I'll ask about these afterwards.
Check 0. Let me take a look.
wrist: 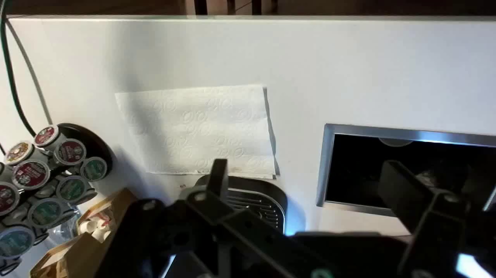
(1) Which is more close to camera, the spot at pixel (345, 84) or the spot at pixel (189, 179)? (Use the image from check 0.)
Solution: the spot at pixel (345, 84)
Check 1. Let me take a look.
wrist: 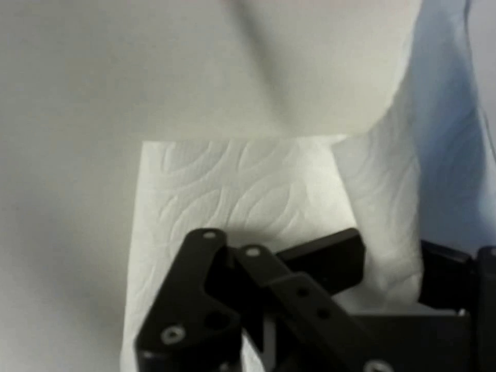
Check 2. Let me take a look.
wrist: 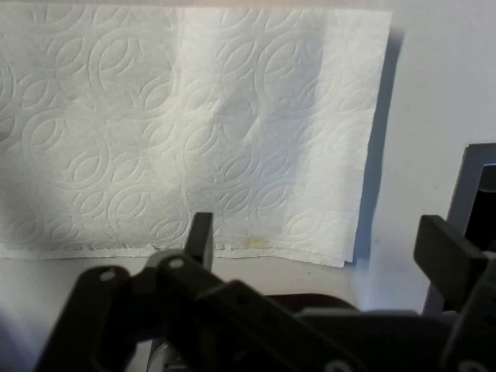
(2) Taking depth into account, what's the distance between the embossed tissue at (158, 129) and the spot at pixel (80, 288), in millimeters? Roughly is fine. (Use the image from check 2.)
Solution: 175 mm
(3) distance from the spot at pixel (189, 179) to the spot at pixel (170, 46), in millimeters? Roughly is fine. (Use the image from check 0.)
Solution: 274 mm
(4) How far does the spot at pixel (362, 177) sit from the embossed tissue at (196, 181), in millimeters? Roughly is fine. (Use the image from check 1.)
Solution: 62 mm
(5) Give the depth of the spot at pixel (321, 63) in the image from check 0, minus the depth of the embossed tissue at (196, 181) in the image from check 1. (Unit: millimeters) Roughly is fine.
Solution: 254 mm
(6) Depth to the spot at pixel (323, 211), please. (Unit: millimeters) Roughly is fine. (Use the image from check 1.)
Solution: 148 mm
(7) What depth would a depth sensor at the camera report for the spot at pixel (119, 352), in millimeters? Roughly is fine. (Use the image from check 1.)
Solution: 194 mm
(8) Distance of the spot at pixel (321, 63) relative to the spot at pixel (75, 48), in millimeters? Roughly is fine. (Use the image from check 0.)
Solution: 412 mm
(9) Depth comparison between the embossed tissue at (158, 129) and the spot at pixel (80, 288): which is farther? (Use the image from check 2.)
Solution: the embossed tissue at (158, 129)
